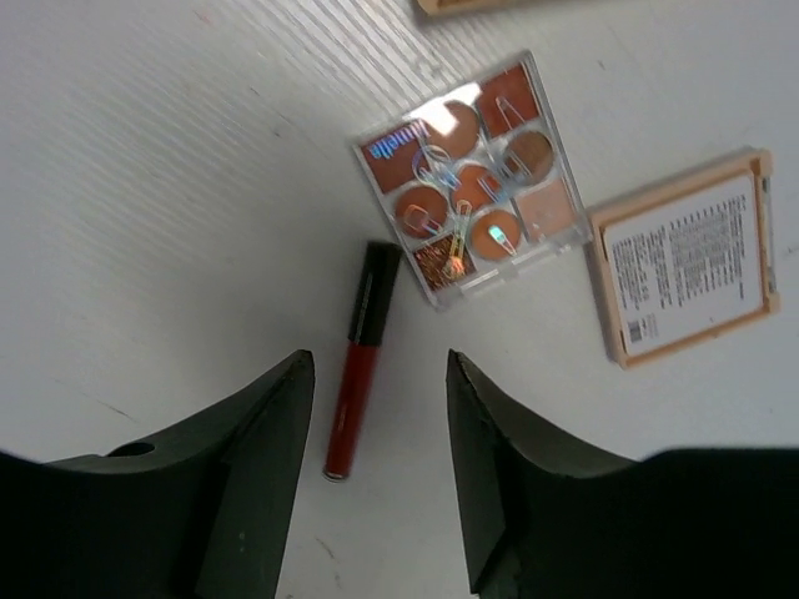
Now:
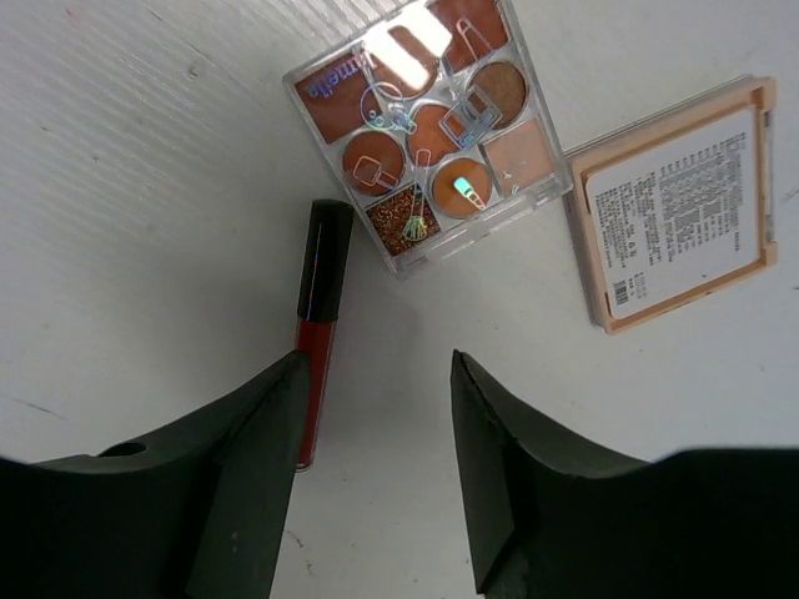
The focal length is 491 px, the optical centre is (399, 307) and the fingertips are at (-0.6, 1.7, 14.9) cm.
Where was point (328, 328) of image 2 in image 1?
[373, 352]
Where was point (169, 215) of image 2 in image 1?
[247, 250]
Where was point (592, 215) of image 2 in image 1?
[609, 262]
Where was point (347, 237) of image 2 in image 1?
[394, 273]
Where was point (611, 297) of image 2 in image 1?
[625, 335]
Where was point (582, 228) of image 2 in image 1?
[600, 274]
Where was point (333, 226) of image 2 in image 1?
[382, 262]
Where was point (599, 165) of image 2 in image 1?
[616, 219]
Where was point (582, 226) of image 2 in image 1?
[600, 271]
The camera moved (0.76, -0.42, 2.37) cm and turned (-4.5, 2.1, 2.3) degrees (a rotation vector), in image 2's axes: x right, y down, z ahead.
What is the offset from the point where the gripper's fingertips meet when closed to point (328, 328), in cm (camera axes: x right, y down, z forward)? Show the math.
Match in image 1: (373, 352)
Lens distortion: small
Without the rotation = (373, 352) rotated by (4.5, -2.1, -2.3) degrees = (356, 315)
Shift in x = 356 − 328 = 28 px
Pixels from centre = 356 − 399 = -43 px
Depth = (focal length × move right − pixels from centre × move ahead) / shift = (491 × 0.76 − (-43) × 2.37) / 28 = (373.16 − (-101.91)) / 28 = 475.07 / 28 = 17.0 cm
Right of the camera = (x − centre x) × depth / focal length = (328 − 399) × 17.0 / 491 = -2.5 cm
Down from the camera = (y − centre y) × depth / focal length = (328 − 307) × 17.0 / 491 = 0.7 cm
Offset = (right, down, depth) − fingertips = (-2.5, 0.7, 17.0) − (-0.6, 1.7, 14.9) = (-1.9, -1.0, 2.1) cm
Would closing now pinch that exact spot? no
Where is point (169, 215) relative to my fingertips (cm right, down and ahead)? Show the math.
Match in image 1: (247, 250)
Lens distortion: small
Without the rotation = (247, 250) rotated by (4.5, -2.1, -2.3) degrees = (222, 216)
Shift in x = 222 − 169 = 53 px
Pixels from centre = 222 − 399 = -177 px
Depth = (focal length × move right − pixels from centre × move ahead) / shift = (491 × 0.76 − (-177) × 2.37) / 53 = (373.16 − (-419.49)) / 53 = 792.65 / 53 = 15.0 cm
Right of the camera = (x − centre x) × depth / focal length = (169 − 399) × 15.0 / 491 = -7.0 cm
Down from the camera = (y − centre y) × depth / focal length = (215 − 307) × 15.0 / 491 = -2.8 cm
Offset = (right, down, depth) − fingertips = (-7.0, -2.8, 15.0) − (-0.6, 1.7, 14.9) = (-6.4, -4.5, 0.1) cm
Would closing now pinch that exact spot? no
